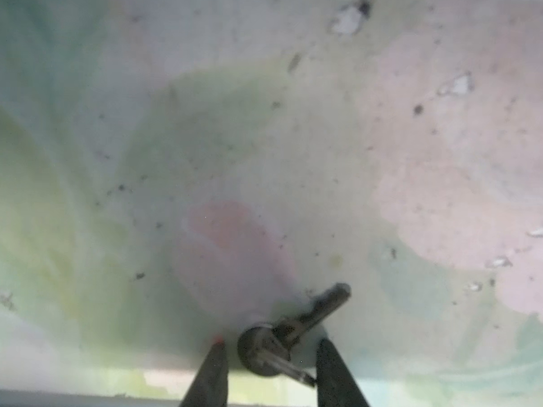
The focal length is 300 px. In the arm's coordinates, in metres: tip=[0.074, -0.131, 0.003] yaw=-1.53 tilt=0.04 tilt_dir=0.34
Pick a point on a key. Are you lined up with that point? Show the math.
Key: pixel (317, 310)
Going straight down, the gripper lands at: (265, 356)
Error right in the picture ≈ 0.015 m
Error up in the picture ≈ 0.017 m
Picture right, in the arm's axes = (cos(yaw), sin(yaw)) = (cos(-1.53), sin(-1.53)) = (0.041, -0.999)
Picture up, in the arm's axes = (-sin(yaw), cos(yaw)) = (0.999, 0.041)
Move = error right × picture right + error up × picture up = 0.015 × (0.041, -0.999) + 0.017 × (0.999, 0.041) = (0.018, -0.014) m
Goal = tip + move = (0.074, -0.131) + (0.018, -0.014) = (0.092, -0.145) m
Distance to move = √(0.018² + (-0.014)²) = 0.023 m
Lined up (within 0.02 m)? 0.023 ≥ 0.02, so no
